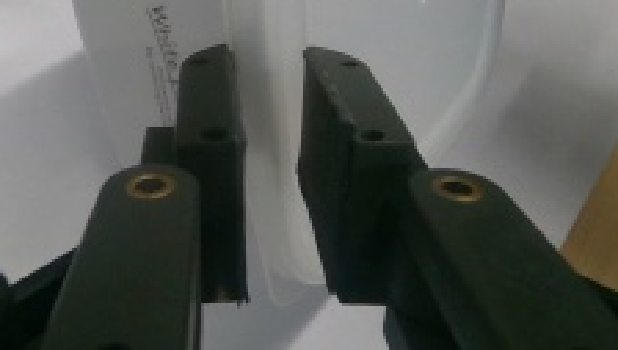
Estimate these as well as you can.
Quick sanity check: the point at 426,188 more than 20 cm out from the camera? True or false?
False.
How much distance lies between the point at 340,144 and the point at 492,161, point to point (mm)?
roughly 185 mm
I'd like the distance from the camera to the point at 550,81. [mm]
About 313 mm.
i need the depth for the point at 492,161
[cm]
26.2 cm or so.
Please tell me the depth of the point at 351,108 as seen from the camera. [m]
Approximately 0.094 m.
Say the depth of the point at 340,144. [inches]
Depth: 3.6 in.
